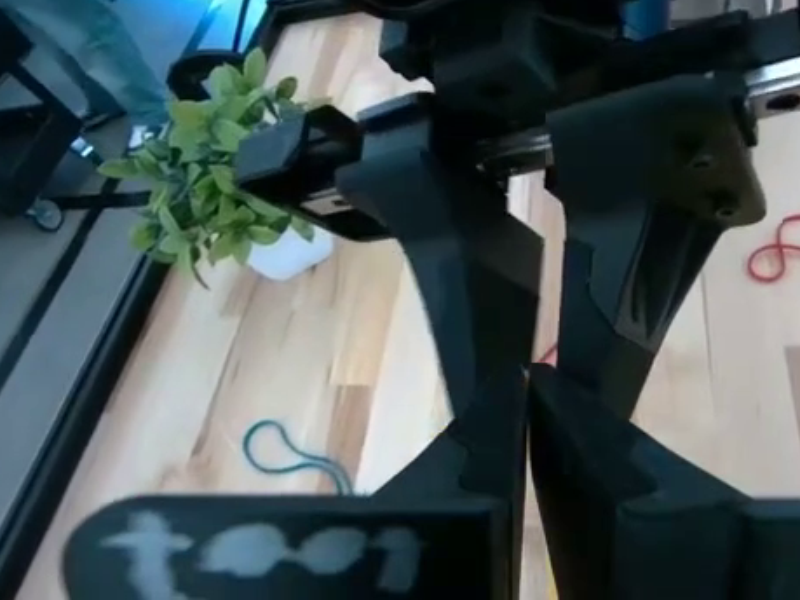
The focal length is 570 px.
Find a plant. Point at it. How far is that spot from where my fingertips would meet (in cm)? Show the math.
Where the fingertips would meet: at (531, 390), depth: about 11.0 cm
Plant: at (206, 218), depth: about 36.4 cm
Ahead = object depth - fingertip depth = 36.4 - 11.0 = 25.4 cm
Right of the fingertips: about -18.7 cm
Down from the fingertips: about -6.6 cm
Total distance = sqrt(ahead^2 + right^2 + down^2) = sqrt(25.4^2 + (-18.7)^2 + (-6.6)^2) = 32.2 cm
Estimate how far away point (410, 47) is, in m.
0.128
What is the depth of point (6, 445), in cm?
154.3
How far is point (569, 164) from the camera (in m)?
0.107
